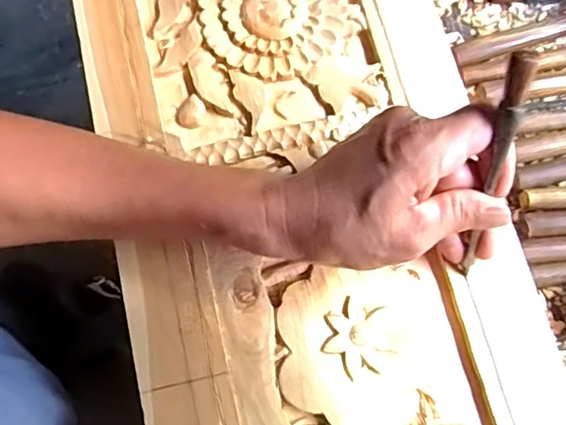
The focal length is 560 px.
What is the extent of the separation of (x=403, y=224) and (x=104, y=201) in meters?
0.160

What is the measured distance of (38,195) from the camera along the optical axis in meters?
0.299

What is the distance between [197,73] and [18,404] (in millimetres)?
241

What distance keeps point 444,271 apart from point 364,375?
0.273ft

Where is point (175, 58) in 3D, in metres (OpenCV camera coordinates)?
(-0.076, -0.109, 0.394)

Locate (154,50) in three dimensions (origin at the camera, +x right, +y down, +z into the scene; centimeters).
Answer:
(-9.4, -11.8, 40.6)

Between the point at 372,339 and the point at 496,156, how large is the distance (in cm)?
13.3

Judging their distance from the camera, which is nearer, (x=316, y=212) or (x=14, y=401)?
(x=316, y=212)

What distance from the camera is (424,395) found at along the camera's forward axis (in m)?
0.340

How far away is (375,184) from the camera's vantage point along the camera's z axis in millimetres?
282

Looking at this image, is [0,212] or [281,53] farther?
[281,53]

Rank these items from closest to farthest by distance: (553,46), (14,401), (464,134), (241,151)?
(464,134) → (14,401) → (241,151) → (553,46)

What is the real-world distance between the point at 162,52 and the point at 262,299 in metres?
0.192

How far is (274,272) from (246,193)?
2.91 inches

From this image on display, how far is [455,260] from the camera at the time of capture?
1.144ft

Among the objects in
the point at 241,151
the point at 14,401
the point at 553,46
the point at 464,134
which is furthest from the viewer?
the point at 553,46

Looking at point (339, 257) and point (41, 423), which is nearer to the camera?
point (339, 257)

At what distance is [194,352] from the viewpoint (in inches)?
13.51

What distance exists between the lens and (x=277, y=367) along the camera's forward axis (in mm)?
341

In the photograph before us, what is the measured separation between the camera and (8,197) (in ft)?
0.977

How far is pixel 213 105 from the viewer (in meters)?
0.387

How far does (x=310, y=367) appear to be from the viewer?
1.119ft

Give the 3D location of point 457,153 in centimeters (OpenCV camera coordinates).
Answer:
(9.0, -3.0, 28.5)
